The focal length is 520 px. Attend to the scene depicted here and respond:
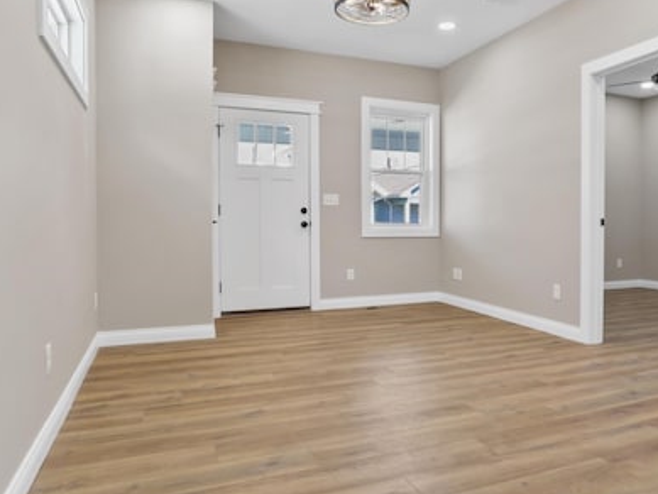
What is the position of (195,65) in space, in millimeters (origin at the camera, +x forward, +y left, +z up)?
(4221, 1024, 1428)

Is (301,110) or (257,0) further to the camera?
(301,110)

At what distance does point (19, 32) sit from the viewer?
1887 millimetres

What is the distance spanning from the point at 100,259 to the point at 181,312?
701mm

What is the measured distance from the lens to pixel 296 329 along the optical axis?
454 centimetres

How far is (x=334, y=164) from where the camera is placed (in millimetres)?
5522

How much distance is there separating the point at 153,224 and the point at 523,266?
3.12m

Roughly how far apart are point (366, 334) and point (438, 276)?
1.97m

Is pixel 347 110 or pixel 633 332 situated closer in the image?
pixel 633 332

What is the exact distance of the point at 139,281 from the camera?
4162 millimetres

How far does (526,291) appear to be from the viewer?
4.41 metres

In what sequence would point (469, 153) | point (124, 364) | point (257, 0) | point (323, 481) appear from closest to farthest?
point (323, 481) → point (124, 364) → point (257, 0) → point (469, 153)

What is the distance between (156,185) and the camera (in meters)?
4.18

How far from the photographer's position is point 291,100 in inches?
211

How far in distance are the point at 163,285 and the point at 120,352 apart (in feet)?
1.95

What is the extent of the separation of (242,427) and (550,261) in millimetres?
2909

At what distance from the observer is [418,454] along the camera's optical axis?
6.59 ft

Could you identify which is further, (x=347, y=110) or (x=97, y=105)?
(x=347, y=110)

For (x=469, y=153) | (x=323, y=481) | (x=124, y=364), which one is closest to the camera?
(x=323, y=481)

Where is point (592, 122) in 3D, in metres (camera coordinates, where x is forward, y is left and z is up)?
(3.67, -1.99, 0.94)

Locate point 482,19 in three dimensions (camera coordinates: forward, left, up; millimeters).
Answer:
(4335, -1342, 1971)

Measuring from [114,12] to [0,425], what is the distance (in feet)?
11.0

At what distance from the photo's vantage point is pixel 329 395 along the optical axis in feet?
9.09
